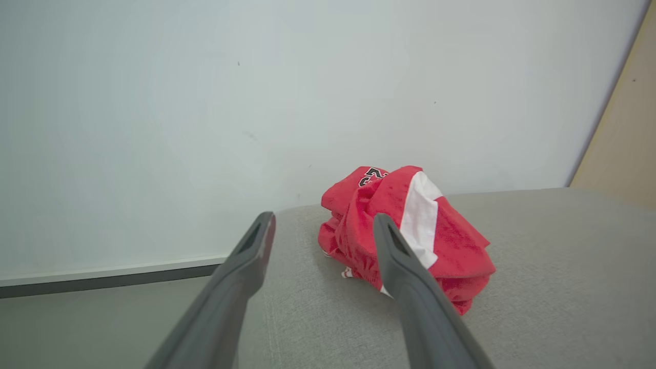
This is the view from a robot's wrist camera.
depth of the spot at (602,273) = 0.329 metres
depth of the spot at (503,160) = 0.915 metres
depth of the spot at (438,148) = 0.809 metres
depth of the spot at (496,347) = 0.229 metres
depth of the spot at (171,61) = 0.518 metres
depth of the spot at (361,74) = 0.640 metres
